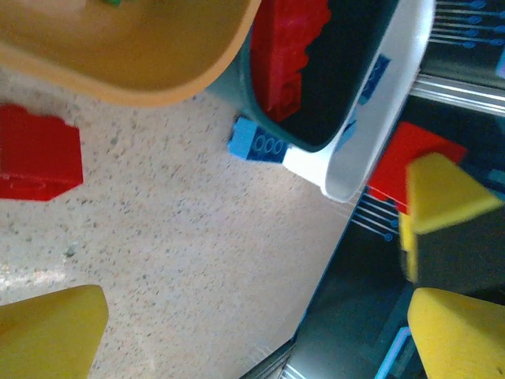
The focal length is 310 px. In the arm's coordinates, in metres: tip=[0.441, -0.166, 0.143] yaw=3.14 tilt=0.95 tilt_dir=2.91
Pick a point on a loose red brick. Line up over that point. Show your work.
Loose red brick: at (39, 154)
Going straight down, the gripper lands at: (82, 183)
Offset right in the picture ≈ -0.009 m
Offset up in the picture ≈ 0.018 m
Picture right, in the arm's axes = (cos(yaw), sin(yaw)) = (cos(3.14), sin(3.14)) = (-1.000, 0.002)
Picture up, in the arm's axes = (-sin(yaw), cos(yaw)) = (-0.002, -1.000)
Move = offset right · picture right + offset up · picture up = -0.009 · (-1.000, 0.002) + 0.018 · (-0.002, -1.000) = (0.009, -0.018) m
Goal = tip + move = (0.441, -0.166) + (0.009, -0.018) = (0.450, -0.184) m
Length of the move = √(0.009² + (-0.018)²) = 0.02012 m
Lined up before moving (within 0.02 m)? 0.02012 ≥ 0.02, so no
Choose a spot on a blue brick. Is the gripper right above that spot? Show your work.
Blue brick: at (256, 142)
Going straight down, the gripper lands at: (82, 183)
Offset right in the picture ≈ 0.135 m
Offset up in the picture ≈ -0.040 m, ignoring height (the point only appears above the landing spot because of the viewpoint)
Picture right, in the arm's axes = (cos(yaw), sin(yaw)) = (cos(3.14), sin(3.14)) = (-1.000, 0.002)
Picture up, in the arm's axes = (-sin(yaw), cos(yaw)) = (-0.002, -1.000)
Move = offset right · picture right + offset up · picture up = 0.135 · (-1.000, 0.002) + (-0.040) · (-0.002, -1.000) = (-0.135, 0.040) m
Goal = tip + move = (0.441, -0.166) + (-0.135, 0.040) = (0.306, -0.126) m
Length of the move = √((-0.135)² + 0.040²) = 0.141 m
Lined up (within 0.02 m)? 0.141 ≥ 0.02, so no
